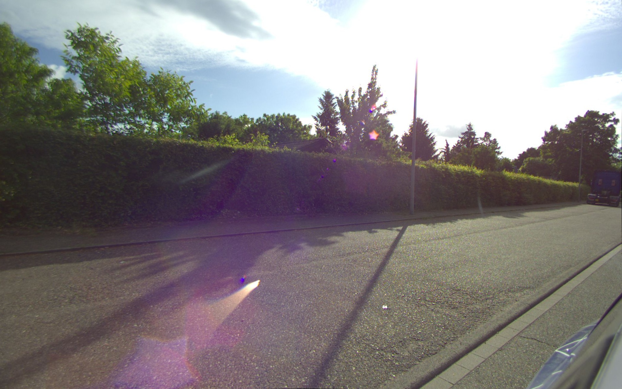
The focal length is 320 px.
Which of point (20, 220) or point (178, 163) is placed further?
point (178, 163)

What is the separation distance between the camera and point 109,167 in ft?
24.3

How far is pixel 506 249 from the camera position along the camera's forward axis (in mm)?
7356

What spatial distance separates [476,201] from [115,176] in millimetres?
18572

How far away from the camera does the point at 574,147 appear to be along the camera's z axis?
59534mm

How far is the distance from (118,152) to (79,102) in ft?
8.05

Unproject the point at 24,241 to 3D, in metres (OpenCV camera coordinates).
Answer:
(-5.01, 0.87, 5.72)

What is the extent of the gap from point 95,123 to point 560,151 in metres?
70.5

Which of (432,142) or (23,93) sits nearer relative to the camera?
(23,93)

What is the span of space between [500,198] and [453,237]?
16124 mm

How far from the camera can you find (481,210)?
1625 cm

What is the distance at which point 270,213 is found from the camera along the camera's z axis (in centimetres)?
1004

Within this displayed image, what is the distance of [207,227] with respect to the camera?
25.6ft

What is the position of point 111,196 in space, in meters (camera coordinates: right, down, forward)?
(-4.51, 0.12, 7.42)

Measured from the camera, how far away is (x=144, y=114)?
1014 cm

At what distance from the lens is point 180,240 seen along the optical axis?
6629mm

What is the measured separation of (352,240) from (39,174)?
6.83 m

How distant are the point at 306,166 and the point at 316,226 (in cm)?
246

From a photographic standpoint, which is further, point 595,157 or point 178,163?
point 595,157

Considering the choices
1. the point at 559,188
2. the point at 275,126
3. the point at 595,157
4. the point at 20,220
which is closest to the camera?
the point at 20,220

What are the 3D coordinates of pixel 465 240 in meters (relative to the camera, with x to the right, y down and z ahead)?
(4.07, 1.23, 8.27)

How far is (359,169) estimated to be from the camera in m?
12.4

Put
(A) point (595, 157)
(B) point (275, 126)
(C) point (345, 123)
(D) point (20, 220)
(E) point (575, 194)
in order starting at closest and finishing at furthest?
(D) point (20, 220), (C) point (345, 123), (B) point (275, 126), (E) point (575, 194), (A) point (595, 157)
